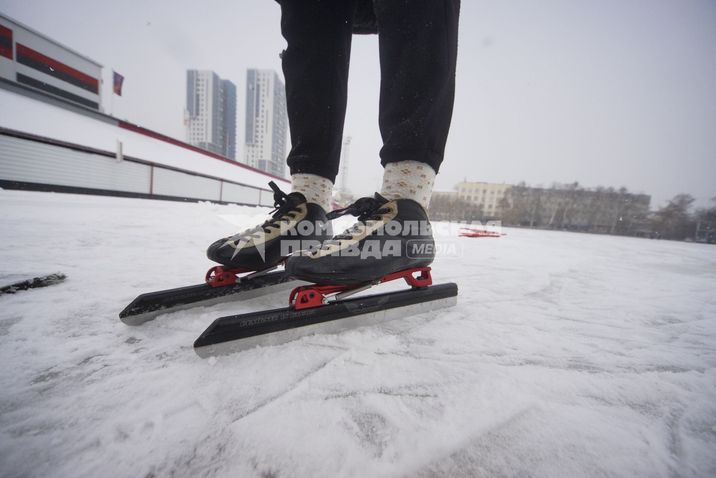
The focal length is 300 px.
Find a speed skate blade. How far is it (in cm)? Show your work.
Pixel: (319, 319)
Endpoints: (194, 343), (456, 293)
Apparent size = √((456 − 194)² + (343 − 293)²) = 267 px
Real size ≈ 37.7 cm
Depth = focal length × real size ÷ apparent size = 300 × 37.7 ÷ 267 = 42.4 cm
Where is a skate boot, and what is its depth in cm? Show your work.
Pixel: (369, 244)
Endpoints: (288, 274), (429, 222)
Apparent size = √((429 − 288)² + (274 − 222)²) = 150 px
Real size ≈ 23.7 cm
Depth = focal length × real size ÷ apparent size = 300 × 23.7 ÷ 150 = 47.4 cm
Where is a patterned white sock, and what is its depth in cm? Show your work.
Pixel: (408, 181)
Endpoints: (383, 179), (434, 183)
Apparent size = √((434 − 383)² + (183 − 179)²) = 51 px
Real size ≈ 8.9 cm
Depth = focal length × real size ÷ apparent size = 300 × 8.9 ÷ 51 = 52.4 cm
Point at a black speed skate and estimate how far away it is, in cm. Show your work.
Pixel: (342, 282)
Endpoints: (198, 355), (432, 239)
Apparent size = √((432 − 198)² + (355 − 239)²) = 261 px
Real size ≈ 40.3 cm
Depth = focal length × real size ÷ apparent size = 300 × 40.3 ÷ 261 = 46.3 cm
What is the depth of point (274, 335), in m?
0.398
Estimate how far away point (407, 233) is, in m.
0.501
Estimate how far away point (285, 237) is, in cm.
56.4
